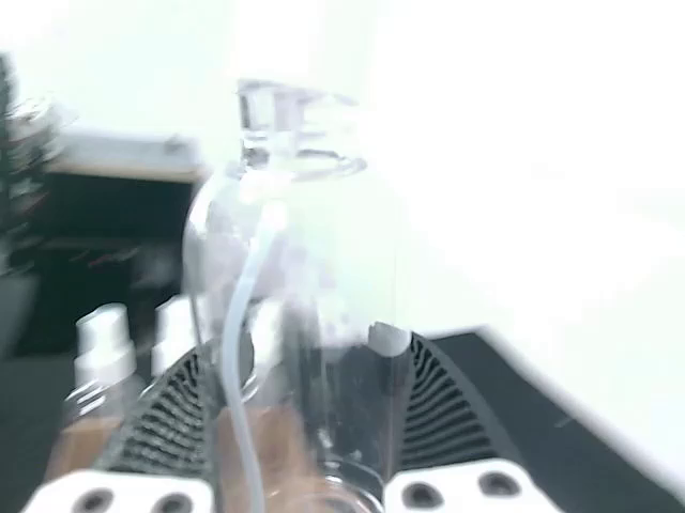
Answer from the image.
Query: i need the depth for point (534, 376)
(A) 0.37 metres
(B) 0.90 metres
(C) 0.57 metres
Result: (C) 0.57 metres
Query: Give me the direct distance from point (428, 22) to point (546, 410).
(A) 1.08 metres
(B) 0.55 metres
Result: (B) 0.55 metres
Query: Which has the larger distance to the camera, point (585, 476) or point (537, 107)?
(A) point (585, 476)
(B) point (537, 107)
Result: (B) point (537, 107)
Query: Give me the range from the camera to point (52, 466).
(A) 1.46 metres
(B) 0.34 metres
(C) 0.71 metres
(D) 0.16 metres
Result: (B) 0.34 metres
Query: Please report the distance between the lens and point (546, 410).
(A) 0.33 metres
(B) 0.14 metres
(C) 0.21 metres
(D) 0.51 metres
Result: (D) 0.51 metres
Query: Are the camera and point (428, 22) separated by more than 2 metres?
(A) Yes
(B) No
Result: (B) No
Query: In this picture, how far from the camera is point (647, 345)?
(A) 0.73 metres
(B) 0.48 metres
Result: (B) 0.48 metres
Query: Work out how far point (52, 466) is from point (537, 107).
(A) 0.58 metres
(B) 0.88 metres
(C) 0.39 metres
(D) 0.26 metres
Result: (A) 0.58 metres
